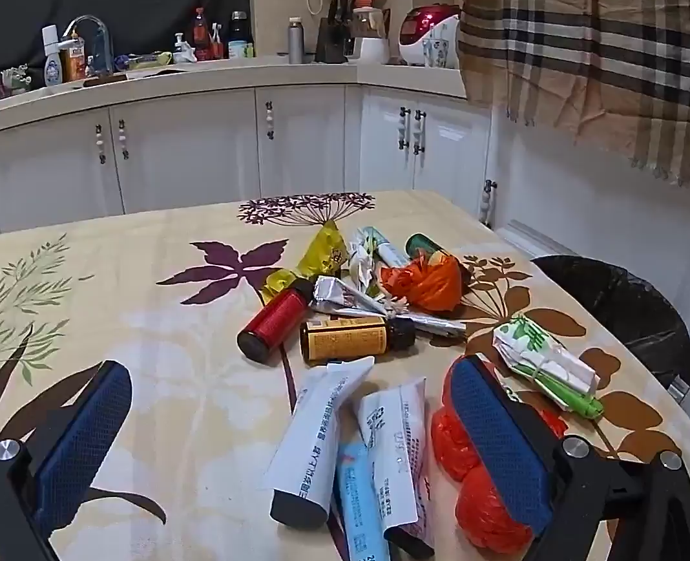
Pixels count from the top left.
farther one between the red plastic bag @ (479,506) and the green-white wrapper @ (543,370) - The green-white wrapper.
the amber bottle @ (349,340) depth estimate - 236 mm.
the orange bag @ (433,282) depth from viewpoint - 277 mm.
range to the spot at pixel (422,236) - 350 mm.
